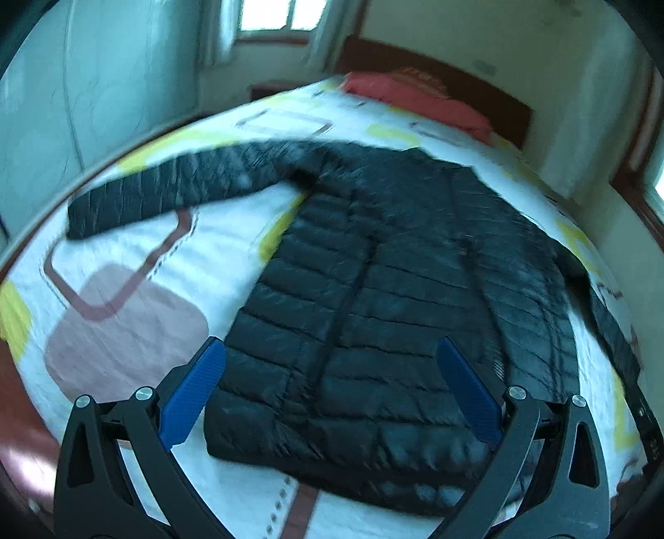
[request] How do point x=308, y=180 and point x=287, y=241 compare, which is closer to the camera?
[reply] point x=287, y=241
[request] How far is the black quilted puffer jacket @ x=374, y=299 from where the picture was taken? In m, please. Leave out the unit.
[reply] 0.27
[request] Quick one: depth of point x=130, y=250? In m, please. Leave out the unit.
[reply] 0.26
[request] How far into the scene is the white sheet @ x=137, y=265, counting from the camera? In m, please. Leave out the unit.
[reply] 0.25
